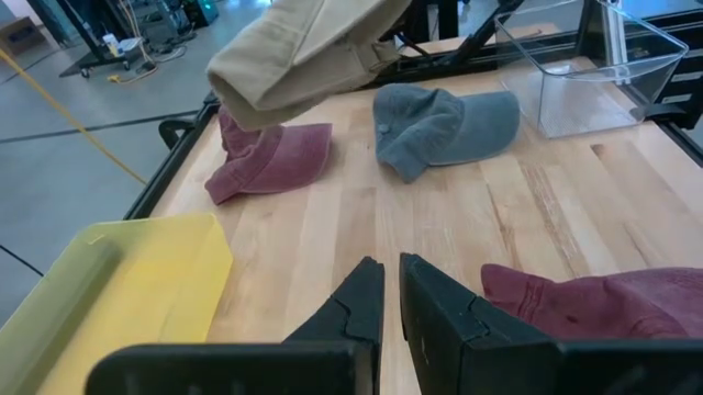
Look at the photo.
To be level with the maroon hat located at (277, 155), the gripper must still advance 0.40 meters.
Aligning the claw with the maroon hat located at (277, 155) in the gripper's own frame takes 0.12 meters left and 0.06 meters down.
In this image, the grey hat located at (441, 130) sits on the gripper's right.
